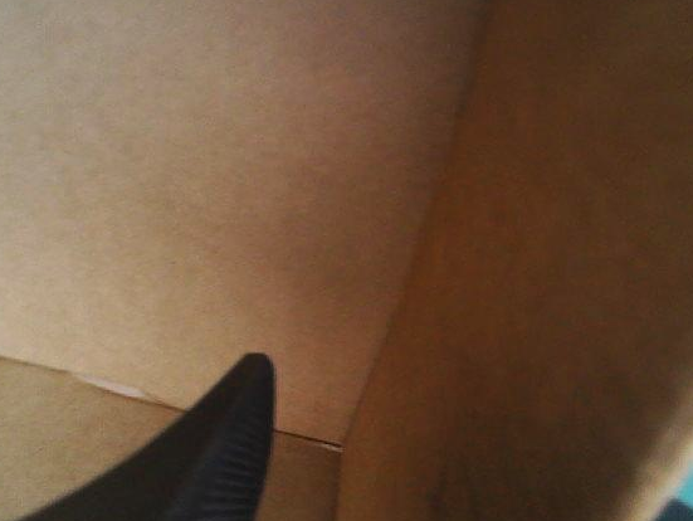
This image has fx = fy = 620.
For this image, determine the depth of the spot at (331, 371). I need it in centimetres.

19 cm

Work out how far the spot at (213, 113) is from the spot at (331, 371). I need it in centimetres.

8 cm

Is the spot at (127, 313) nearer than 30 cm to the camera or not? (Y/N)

Y

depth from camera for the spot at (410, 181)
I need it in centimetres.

17 cm

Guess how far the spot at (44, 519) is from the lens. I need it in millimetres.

69 mm

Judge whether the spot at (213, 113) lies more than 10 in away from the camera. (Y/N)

N

